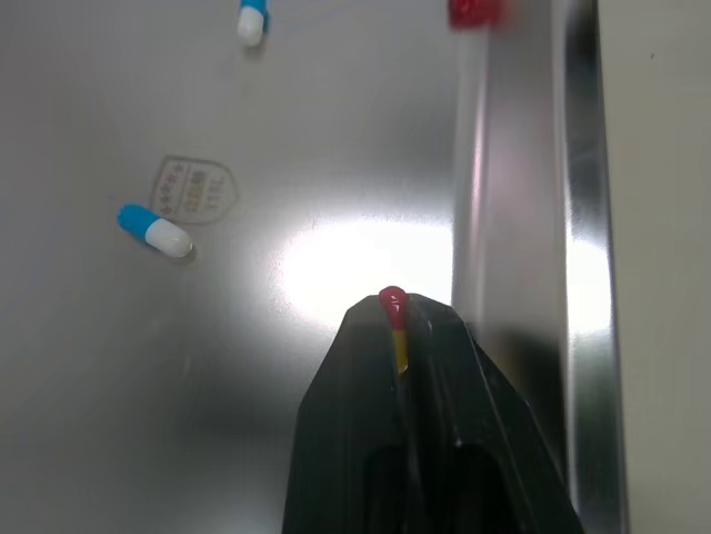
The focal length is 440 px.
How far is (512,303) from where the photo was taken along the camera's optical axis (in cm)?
10.5

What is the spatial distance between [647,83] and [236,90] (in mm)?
125

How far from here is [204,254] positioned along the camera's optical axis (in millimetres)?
117

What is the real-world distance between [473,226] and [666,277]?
5.3 cm

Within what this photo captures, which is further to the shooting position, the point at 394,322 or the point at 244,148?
the point at 244,148

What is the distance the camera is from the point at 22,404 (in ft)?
0.349

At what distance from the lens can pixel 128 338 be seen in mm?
110

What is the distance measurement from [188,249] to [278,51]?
0.069 meters

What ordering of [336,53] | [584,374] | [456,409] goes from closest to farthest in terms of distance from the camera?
1. [456,409]
2. [584,374]
3. [336,53]

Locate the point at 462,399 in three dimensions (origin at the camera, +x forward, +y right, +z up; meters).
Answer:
(0.064, 0.015, -0.019)

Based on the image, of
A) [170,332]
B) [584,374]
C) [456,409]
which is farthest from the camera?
[170,332]

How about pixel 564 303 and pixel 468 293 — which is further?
pixel 468 293

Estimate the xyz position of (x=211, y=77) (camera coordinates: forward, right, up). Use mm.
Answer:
(134, -46, 58)

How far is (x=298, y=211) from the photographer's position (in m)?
0.120

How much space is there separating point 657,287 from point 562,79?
0.196ft

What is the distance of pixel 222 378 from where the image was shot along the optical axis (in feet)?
0.352

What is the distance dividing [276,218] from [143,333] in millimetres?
45

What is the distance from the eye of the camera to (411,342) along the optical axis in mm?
89

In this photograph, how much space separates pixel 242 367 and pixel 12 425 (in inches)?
2.26

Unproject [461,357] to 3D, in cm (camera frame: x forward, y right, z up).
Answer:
(7.1, 1.6, -1.5)

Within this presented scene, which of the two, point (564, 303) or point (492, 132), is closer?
point (564, 303)

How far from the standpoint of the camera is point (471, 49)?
0.136 m

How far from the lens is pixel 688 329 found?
113 millimetres
